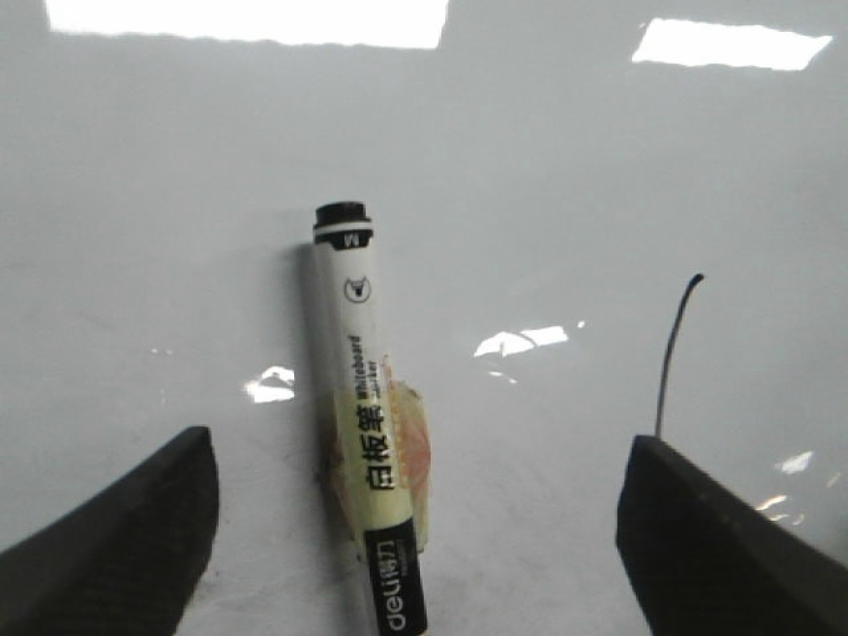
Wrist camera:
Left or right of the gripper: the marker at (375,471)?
Left, I think.
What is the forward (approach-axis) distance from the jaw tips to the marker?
1.5 inches forward.
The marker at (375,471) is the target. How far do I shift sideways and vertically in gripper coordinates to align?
Go 0.4 inches left and 1.0 inches down.
